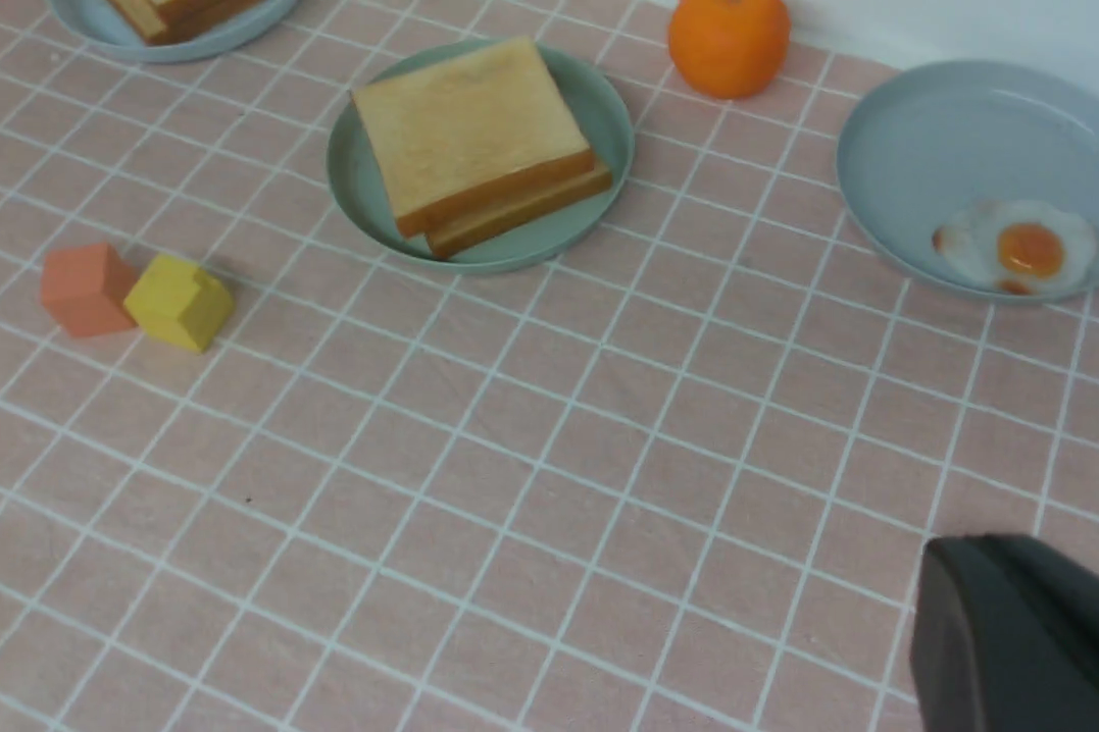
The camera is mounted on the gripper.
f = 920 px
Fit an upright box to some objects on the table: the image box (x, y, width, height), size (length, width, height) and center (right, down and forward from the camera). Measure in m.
1. yellow block: [124, 254, 110, 99]; [0.038, 0.037, 0.036]; [-0.200, -0.031, 0.527] m
2. red block: [41, 243, 96, 94]; [0.039, 0.035, 0.037]; [-0.251, -0.040, 0.537] m

